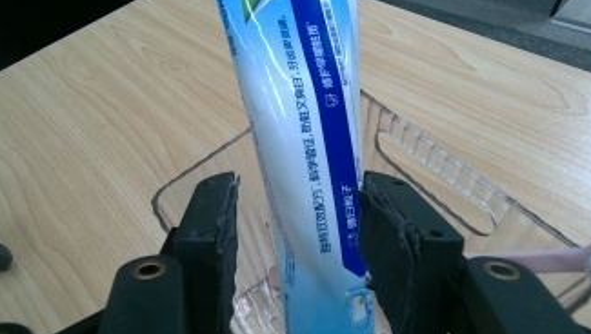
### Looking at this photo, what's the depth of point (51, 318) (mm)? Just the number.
225

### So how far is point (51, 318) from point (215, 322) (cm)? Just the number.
21.1

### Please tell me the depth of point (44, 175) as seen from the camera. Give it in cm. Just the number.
30.2

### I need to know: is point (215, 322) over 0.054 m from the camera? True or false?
true

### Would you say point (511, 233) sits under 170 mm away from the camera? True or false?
true

